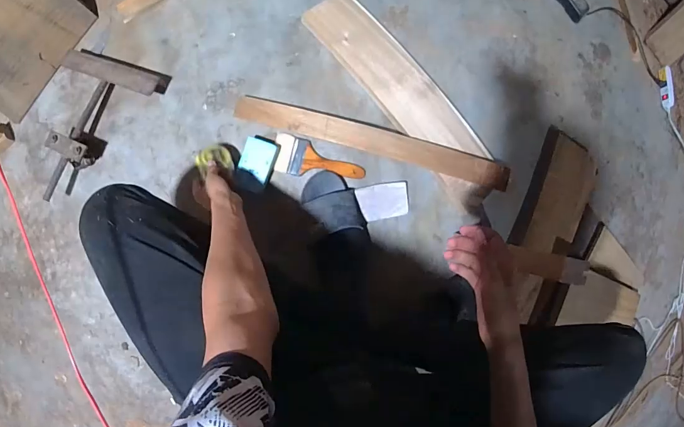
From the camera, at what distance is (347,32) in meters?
0.739

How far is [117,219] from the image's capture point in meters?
0.427

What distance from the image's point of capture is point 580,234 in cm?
81.5

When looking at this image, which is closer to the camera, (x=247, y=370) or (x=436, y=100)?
(x=247, y=370)

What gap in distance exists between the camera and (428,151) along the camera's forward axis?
29.85 inches

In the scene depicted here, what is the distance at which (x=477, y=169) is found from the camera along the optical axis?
0.724 meters

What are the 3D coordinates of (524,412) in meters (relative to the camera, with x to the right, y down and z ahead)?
(0.227, 0.230, 0.374)

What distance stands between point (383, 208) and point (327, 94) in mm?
256

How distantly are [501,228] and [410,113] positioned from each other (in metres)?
0.319

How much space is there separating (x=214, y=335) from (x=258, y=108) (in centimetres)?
49.8

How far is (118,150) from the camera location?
71.9 cm

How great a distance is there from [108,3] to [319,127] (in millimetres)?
612

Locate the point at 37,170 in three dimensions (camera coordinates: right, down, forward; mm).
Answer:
(-704, -87, 698)

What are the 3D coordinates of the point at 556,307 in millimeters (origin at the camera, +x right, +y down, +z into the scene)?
(492, 214, 758)

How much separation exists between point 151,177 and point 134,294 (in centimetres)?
38.7

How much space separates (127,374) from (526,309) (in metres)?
0.901

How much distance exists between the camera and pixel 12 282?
703 mm

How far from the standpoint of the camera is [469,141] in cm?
75.9

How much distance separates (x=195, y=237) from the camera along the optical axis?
0.494 meters
